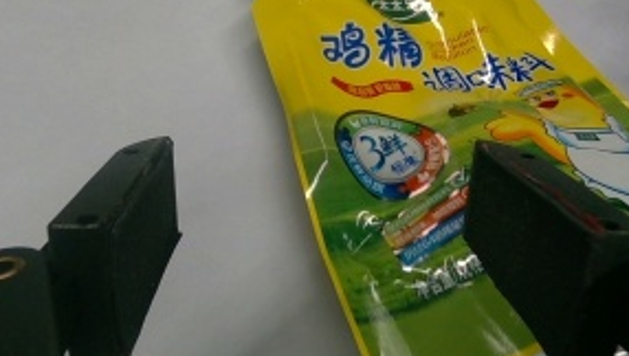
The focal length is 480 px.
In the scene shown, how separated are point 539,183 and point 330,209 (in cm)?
7.5

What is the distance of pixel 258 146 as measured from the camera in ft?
0.579

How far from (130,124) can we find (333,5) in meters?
0.100

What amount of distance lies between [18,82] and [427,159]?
154mm

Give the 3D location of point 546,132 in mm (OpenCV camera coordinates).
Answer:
(78, -16, 168)

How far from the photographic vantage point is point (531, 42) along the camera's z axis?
228mm

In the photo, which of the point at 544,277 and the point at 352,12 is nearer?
the point at 544,277

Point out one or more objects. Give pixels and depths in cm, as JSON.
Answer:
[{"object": "pouch", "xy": [423, 135], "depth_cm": 18.0}]

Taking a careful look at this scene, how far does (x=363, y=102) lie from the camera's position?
18.6 cm

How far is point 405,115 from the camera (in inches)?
7.45

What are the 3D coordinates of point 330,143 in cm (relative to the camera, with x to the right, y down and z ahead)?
(0.5, -1.2, 16.4)

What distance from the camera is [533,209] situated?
0.082 meters

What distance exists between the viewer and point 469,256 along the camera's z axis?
0.135m

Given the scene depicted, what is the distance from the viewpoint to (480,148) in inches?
3.77

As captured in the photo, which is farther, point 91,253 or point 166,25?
point 166,25

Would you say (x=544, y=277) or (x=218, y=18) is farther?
(x=218, y=18)

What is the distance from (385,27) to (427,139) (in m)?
0.061

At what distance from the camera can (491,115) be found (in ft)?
0.588
